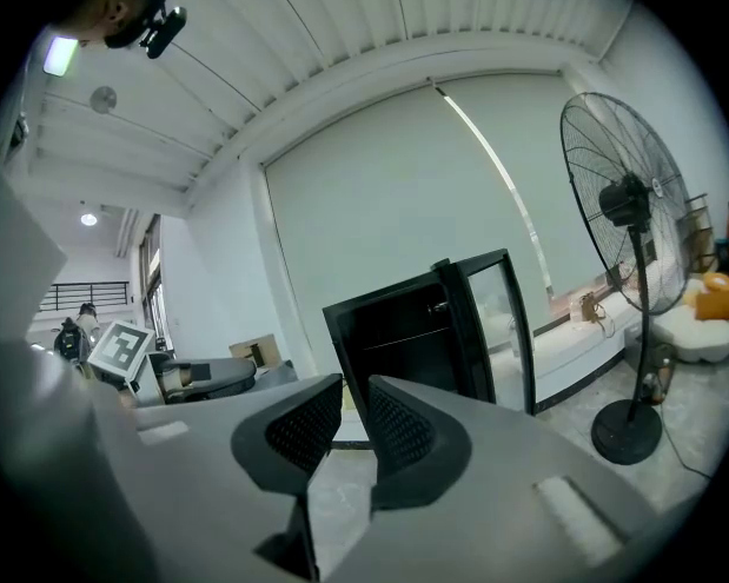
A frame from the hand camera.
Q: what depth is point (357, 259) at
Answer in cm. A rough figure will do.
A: Point (357, 259) sits about 109 centimeters away.
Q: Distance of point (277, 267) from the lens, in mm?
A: Estimated at 1220 millimeters.
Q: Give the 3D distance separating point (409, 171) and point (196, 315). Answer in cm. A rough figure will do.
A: That's roughly 228 centimeters.
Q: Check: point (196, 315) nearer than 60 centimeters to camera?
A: no
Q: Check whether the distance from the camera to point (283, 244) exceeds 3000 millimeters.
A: no
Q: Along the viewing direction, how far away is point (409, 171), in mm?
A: The depth is 962 millimeters.
